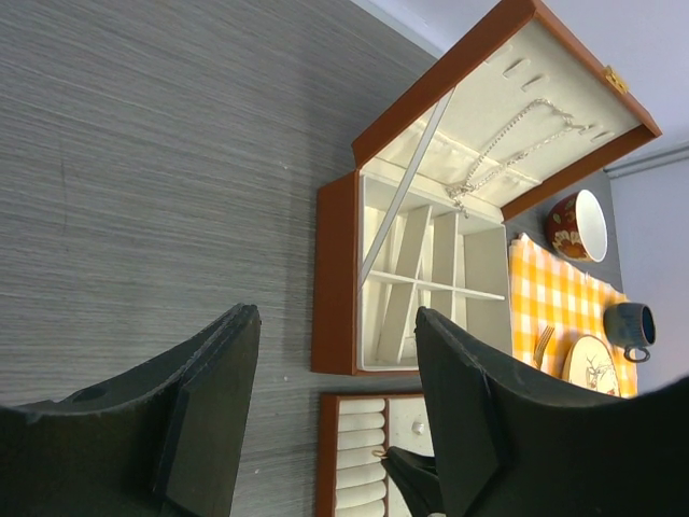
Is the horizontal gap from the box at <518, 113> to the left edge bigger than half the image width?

yes

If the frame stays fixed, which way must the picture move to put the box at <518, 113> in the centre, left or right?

left

